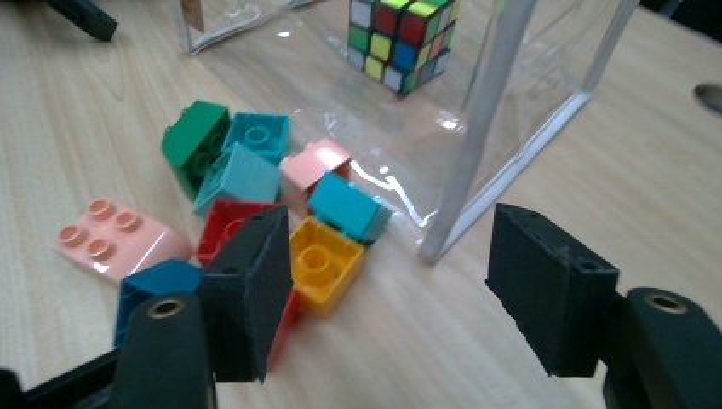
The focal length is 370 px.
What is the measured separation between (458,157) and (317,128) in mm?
127

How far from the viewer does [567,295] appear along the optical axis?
0.07 m

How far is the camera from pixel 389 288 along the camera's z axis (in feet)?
0.60

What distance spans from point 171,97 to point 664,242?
32.0 centimetres

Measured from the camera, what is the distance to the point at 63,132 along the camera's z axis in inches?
9.05

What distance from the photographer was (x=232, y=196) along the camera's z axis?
0.18m

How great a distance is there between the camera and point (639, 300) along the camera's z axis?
0.209 feet

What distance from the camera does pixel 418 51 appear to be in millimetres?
239

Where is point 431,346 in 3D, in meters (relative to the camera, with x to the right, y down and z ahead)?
(0.032, 0.064, 0.167)

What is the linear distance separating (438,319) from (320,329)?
0.06 m

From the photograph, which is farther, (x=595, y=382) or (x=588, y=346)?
(x=595, y=382)

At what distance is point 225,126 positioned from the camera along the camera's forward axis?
21.1 cm

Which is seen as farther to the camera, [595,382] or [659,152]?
[659,152]

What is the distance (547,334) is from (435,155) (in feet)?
0.56

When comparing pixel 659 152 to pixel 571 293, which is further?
pixel 659 152

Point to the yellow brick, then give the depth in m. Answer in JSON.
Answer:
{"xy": [324, 259], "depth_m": 0.171}

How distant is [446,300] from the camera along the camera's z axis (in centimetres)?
18.0

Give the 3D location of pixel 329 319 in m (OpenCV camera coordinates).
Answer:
(-0.014, 0.053, 0.171)
